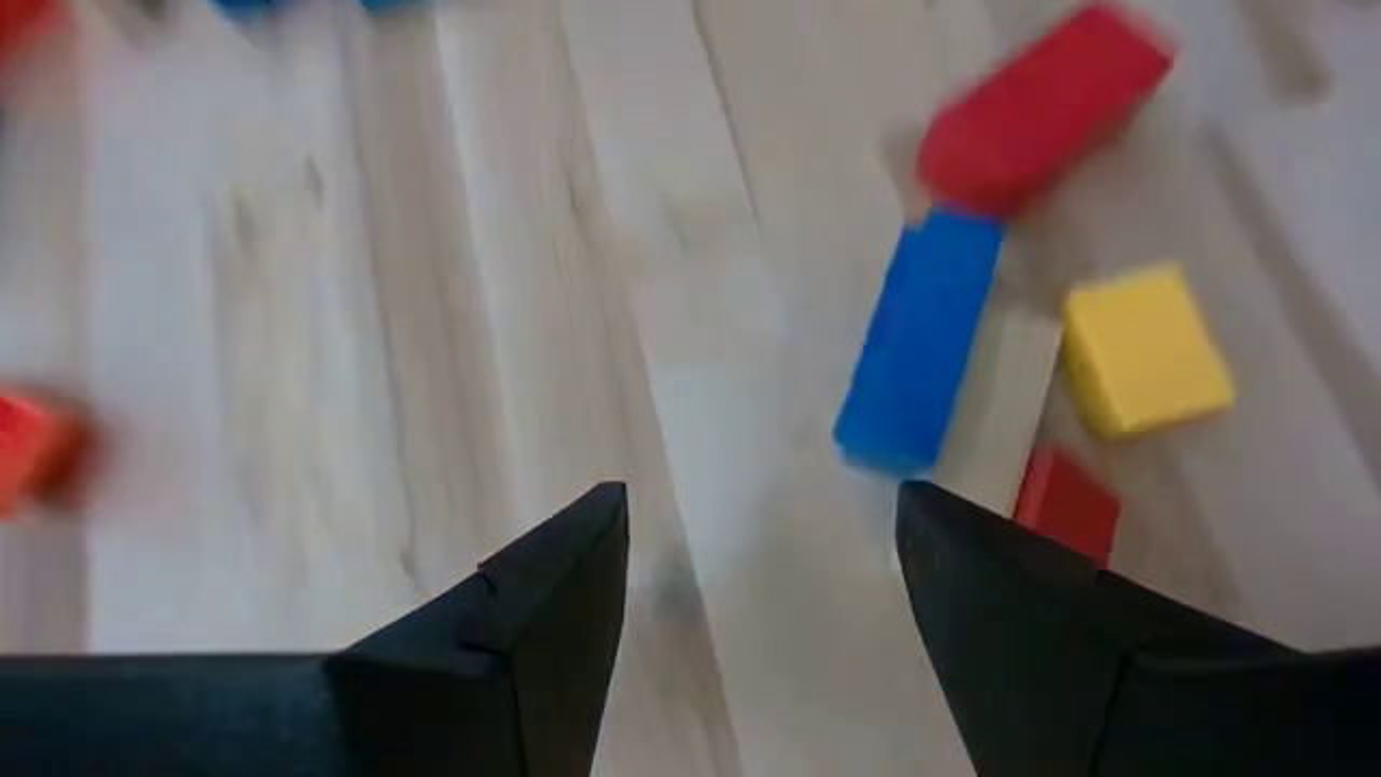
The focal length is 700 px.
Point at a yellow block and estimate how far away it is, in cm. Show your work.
Pixel: (1144, 359)
Opposite edges: (1119, 278), (1163, 423)
Size in pixels = sqrt((1163 - 1119)^2 + (423 - 278)^2) = 152 px
Actual size ≈ 3.8 cm
Depth = focal length * actual size / size in pixels = 700 * 3.8 / 152 = 17.5 cm
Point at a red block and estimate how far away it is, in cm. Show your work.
Pixel: (1008, 137)
Opposite edges: (1006, 63), (1079, 157)
Size in pixels = sqrt((1079 - 1006)^2 + (157 - 63)^2) = 119 px
Actual size ≈ 3.2 cm
Depth = focal length * actual size / size in pixels = 700 * 3.2 / 119 = 18.8 cm
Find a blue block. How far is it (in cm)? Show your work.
Pixel: (909, 374)
Opposite edges: (877, 468), (962, 214)
Size in pixels = sqrt((962 - 877)^2 + (468 - 214)^2) = 268 px
Actual size ≈ 6.7 cm
Depth = focal length * actual size / size in pixels = 700 * 6.7 / 268 = 17.5 cm
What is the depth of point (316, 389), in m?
0.213
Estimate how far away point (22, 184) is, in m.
0.240
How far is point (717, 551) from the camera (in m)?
0.191
